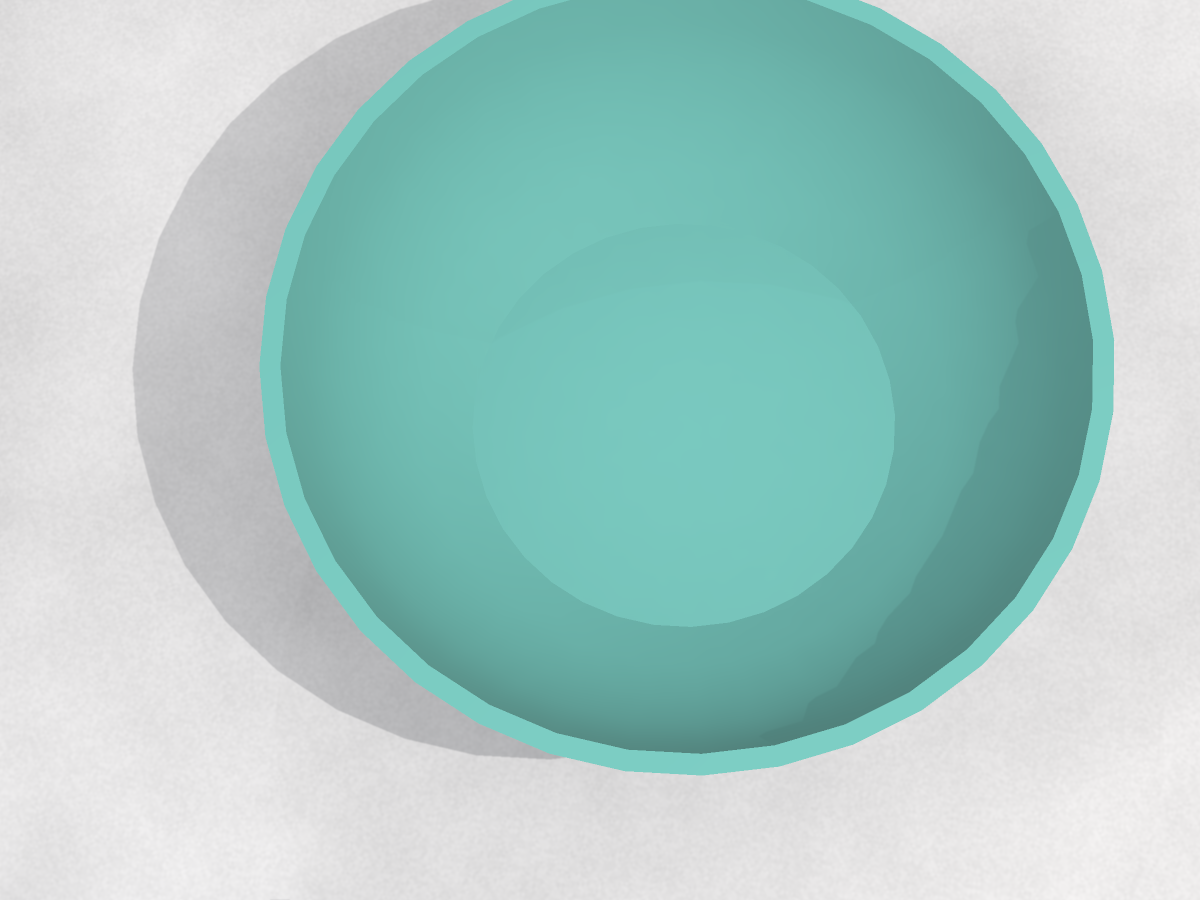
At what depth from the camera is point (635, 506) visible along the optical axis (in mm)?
456

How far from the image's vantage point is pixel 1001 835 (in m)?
0.445

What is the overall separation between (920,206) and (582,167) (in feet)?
0.171

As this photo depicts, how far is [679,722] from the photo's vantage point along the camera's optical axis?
1.408 ft

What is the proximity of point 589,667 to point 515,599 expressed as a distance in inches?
0.63

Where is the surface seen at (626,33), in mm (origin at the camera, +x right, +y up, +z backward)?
(4, 62, -453)

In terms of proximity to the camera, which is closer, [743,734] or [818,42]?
[743,734]

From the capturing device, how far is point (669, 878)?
444 millimetres

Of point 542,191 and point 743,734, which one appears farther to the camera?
point 542,191

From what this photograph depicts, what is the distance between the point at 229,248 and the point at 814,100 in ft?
0.309

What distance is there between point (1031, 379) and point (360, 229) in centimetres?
10.1

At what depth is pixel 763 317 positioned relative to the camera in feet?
1.525

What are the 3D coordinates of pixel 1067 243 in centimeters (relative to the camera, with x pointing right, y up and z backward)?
(6.7, 3.0, -43.4)

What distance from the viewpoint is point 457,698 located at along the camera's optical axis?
0.415 meters

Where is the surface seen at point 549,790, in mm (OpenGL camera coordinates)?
(-7, -50, -448)

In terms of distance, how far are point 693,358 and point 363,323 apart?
0.052 metres

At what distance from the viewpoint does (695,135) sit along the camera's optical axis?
464 mm

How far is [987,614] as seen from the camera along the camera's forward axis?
422mm

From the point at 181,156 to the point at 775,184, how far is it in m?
0.094

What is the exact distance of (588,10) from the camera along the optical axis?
0.448 meters
